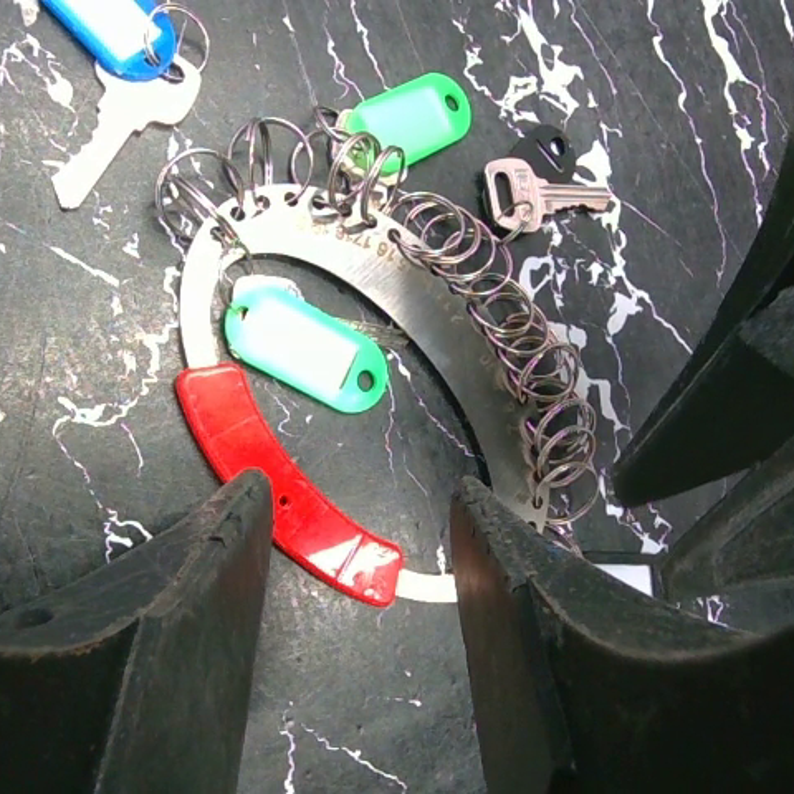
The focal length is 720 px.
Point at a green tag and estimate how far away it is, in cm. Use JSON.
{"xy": [286, 338], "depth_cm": 19.0}
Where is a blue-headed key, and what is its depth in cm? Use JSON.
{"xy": [126, 33], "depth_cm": 18.0}
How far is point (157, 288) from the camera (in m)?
0.18
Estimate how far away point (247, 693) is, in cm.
11.7
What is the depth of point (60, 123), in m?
0.17
